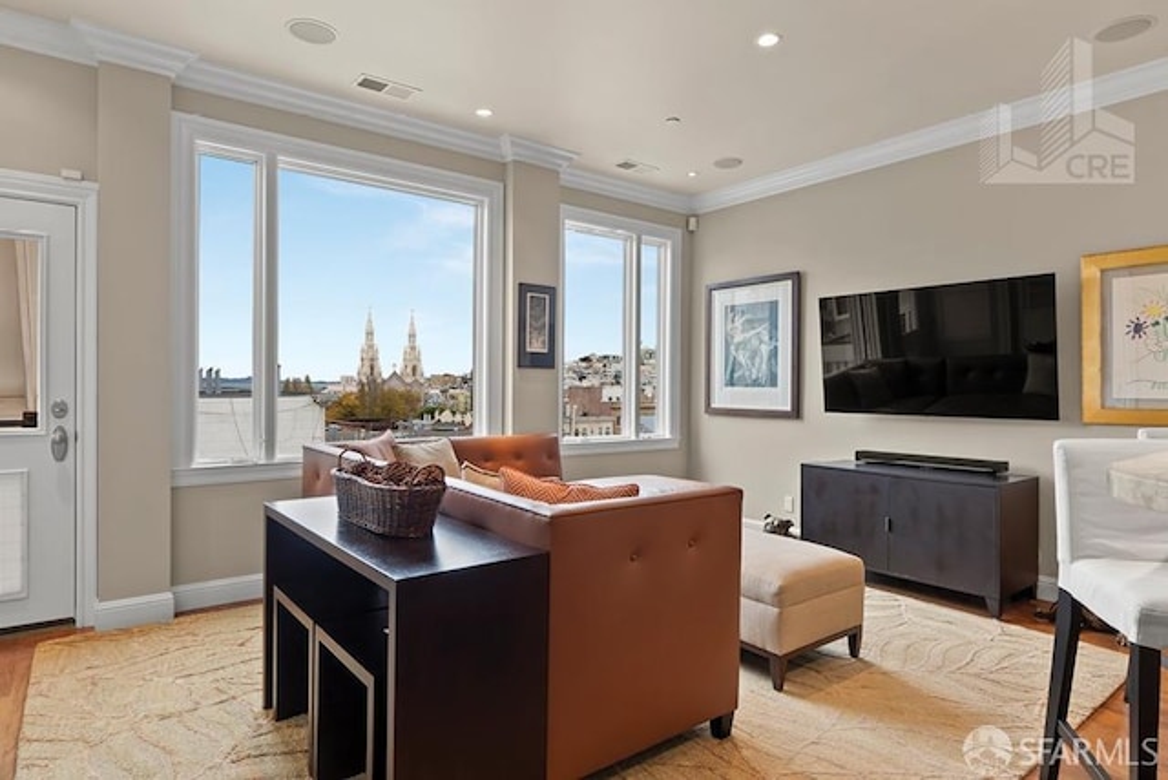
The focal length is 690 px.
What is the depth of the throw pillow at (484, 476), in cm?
246.1
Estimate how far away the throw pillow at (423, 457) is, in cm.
382.4
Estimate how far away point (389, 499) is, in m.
1.996
